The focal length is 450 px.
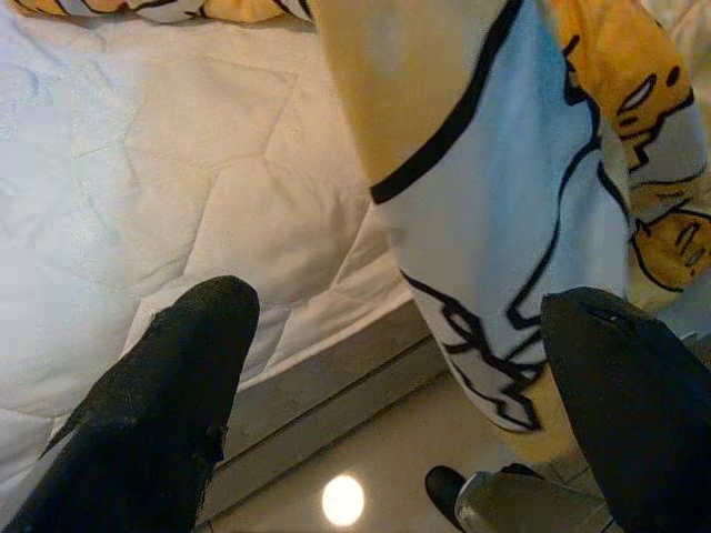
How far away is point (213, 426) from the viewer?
7.9 cm

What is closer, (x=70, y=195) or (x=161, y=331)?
(x=161, y=331)

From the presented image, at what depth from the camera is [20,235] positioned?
1.130 feet

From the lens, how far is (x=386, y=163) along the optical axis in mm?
129

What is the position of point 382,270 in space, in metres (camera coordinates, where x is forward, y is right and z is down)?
(0.381, 0.018, 0.001)

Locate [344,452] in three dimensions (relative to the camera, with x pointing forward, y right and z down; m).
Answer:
(0.812, -0.028, 0.328)

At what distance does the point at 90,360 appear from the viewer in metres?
0.324

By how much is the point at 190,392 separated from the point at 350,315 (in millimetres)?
316

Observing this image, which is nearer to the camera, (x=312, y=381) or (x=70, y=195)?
(x=70, y=195)

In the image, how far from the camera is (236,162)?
0.351m

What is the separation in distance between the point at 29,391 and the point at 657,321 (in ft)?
1.241

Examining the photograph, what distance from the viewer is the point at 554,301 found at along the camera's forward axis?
0.321 feet

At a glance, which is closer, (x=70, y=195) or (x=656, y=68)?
(x=656, y=68)

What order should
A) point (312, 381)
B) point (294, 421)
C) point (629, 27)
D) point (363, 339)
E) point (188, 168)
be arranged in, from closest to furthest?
point (629, 27), point (188, 168), point (363, 339), point (312, 381), point (294, 421)

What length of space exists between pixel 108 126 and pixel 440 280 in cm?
34.8

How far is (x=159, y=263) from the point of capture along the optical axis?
333 millimetres

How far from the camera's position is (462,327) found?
7.05 inches

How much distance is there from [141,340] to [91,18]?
0.516 meters

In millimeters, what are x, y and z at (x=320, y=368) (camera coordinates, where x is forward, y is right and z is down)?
(454, -40, 99)

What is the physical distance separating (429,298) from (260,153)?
232 millimetres

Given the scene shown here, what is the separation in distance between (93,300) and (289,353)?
0.494 feet

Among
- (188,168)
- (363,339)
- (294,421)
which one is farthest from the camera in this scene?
(294,421)

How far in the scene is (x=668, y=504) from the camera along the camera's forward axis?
0.063m
